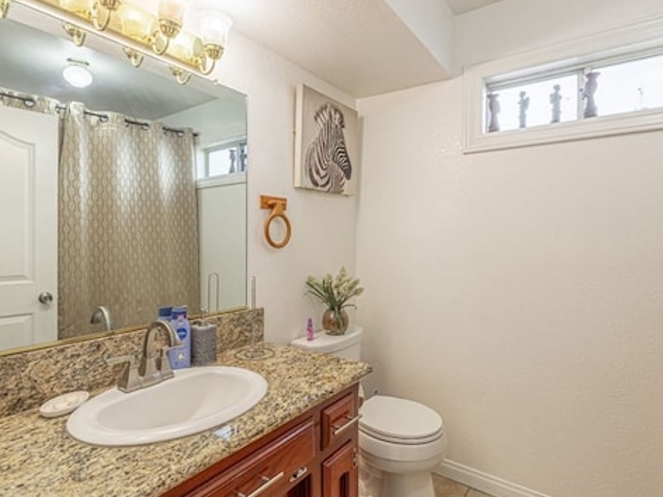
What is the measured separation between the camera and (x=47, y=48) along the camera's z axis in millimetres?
1035

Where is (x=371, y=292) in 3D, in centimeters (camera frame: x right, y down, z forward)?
(25, 27, 224)

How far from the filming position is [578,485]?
162 cm

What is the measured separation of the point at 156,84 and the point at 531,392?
204 cm

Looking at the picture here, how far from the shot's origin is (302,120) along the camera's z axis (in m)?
1.79

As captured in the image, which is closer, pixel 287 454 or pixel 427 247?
pixel 287 454

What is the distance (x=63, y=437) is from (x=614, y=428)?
76.9 inches

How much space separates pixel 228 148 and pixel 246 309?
0.68 meters

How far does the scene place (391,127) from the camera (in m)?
2.14

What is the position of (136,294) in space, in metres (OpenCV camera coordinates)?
(-0.65, 0.15, 1.26)

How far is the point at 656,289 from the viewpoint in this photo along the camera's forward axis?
1439 mm

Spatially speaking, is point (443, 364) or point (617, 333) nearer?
point (617, 333)

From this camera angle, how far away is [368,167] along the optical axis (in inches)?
87.7

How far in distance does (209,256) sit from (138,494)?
0.95m

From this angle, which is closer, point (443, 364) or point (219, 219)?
point (219, 219)

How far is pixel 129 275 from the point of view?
124 centimetres

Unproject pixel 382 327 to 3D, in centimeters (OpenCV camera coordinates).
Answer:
(31, 47, 219)

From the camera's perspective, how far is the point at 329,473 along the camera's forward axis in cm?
113

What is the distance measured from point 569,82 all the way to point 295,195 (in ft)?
4.68

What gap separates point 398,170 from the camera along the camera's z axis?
2.11 metres

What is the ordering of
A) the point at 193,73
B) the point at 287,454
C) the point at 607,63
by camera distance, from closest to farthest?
the point at 287,454
the point at 193,73
the point at 607,63

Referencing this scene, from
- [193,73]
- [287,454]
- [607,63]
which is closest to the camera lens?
[287,454]

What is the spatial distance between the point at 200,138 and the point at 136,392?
91 centimetres
